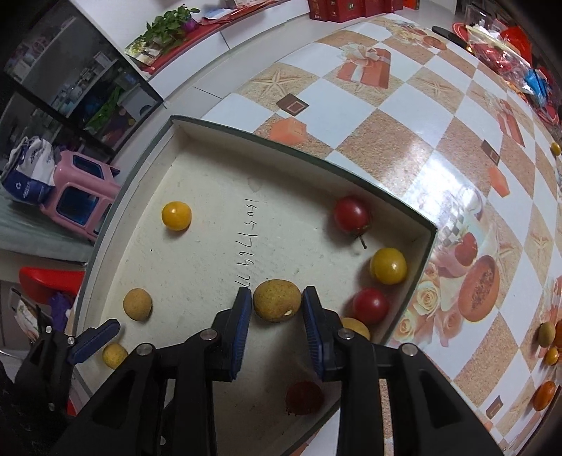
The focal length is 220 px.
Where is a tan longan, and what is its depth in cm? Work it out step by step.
Location: (278, 300)
Edge pixels: (253, 301), (301, 301)
Size in the image = 301 - 253 = 48 px
Physical size ≈ 2.5 cm
Depth = focal length * physical size / size in the image = 220 * 2.5 / 48 = 11.5 cm
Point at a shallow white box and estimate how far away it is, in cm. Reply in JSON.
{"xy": [430, 239], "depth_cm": 9.3}
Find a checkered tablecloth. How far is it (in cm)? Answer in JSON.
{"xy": [386, 133], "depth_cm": 14.3}
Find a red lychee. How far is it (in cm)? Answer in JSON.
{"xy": [304, 398], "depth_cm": 9.9}
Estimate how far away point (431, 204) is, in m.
0.12
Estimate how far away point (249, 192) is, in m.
0.15
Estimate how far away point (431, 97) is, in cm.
14.0
